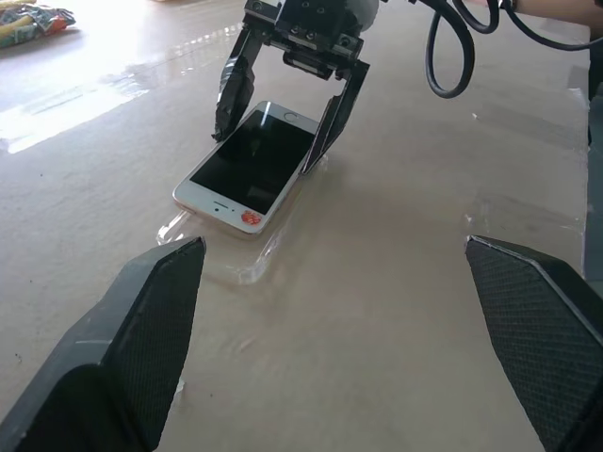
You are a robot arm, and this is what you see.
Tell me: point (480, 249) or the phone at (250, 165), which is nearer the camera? point (480, 249)
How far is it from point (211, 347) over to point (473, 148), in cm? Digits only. 24.6
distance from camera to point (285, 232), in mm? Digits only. 212
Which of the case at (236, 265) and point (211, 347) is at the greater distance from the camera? case at (236, 265)
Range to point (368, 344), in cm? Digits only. 16.5
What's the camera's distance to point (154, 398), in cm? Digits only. 6.9
